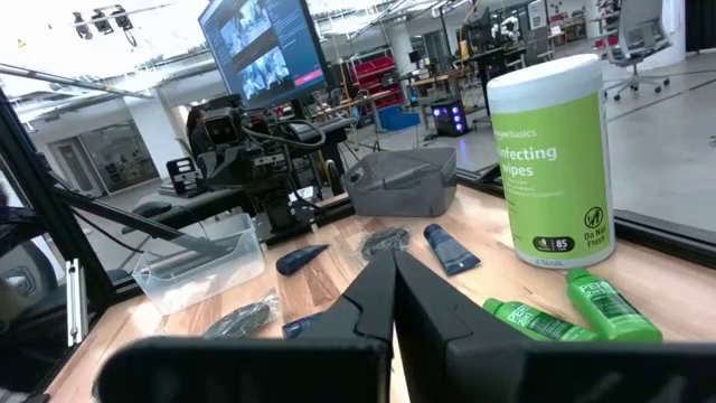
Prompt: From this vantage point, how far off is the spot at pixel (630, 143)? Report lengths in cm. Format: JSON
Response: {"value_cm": 296.5}

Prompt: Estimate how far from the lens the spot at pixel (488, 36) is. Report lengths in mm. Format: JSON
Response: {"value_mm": 4401}

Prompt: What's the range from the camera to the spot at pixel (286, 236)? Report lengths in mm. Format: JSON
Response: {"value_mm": 736}

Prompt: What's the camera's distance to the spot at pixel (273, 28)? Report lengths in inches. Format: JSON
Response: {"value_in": 43.1}

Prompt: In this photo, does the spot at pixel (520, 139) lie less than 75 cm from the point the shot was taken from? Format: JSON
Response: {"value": true}

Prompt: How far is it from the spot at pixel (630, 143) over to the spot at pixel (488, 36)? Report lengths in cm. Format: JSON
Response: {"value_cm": 220.8}

